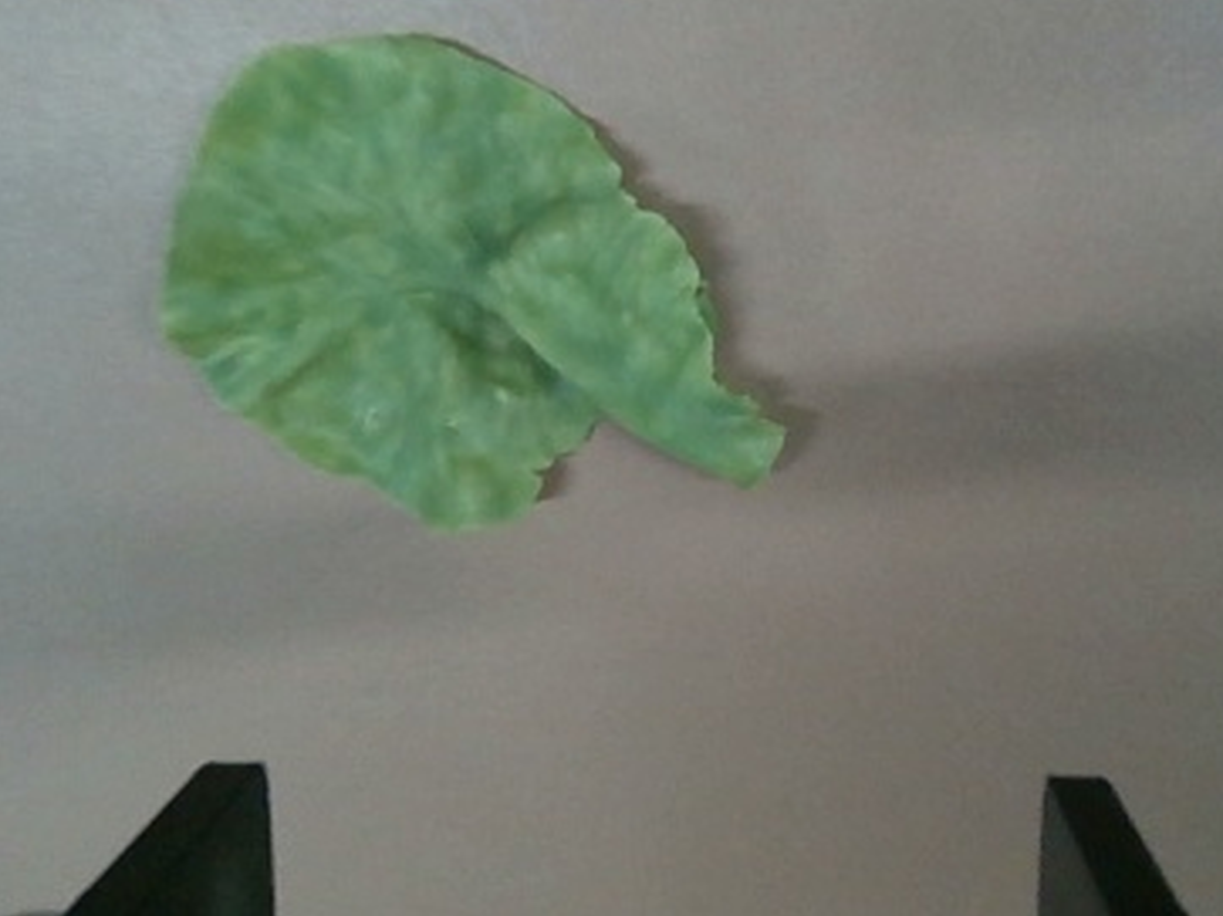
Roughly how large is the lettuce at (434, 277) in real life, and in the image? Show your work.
Physical span ≈ 14.9 cm
Endpoints: (193, 154), (779, 455)
Span in the image = √((779 - 193)² + (455 - 154)²) = 659 px
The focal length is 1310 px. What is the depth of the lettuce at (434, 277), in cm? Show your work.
Distance = focal length · physical span / span in the image = 1310 · 14.9 / 659 = 29.6 cm
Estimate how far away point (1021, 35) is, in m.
0.29
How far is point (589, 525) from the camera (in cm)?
32.0
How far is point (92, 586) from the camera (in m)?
0.33
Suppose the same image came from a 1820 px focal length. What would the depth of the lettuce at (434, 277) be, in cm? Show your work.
Distance = focal length · physical span / span in the image = 1820 · 14.9 / 659 = 41.2 cm
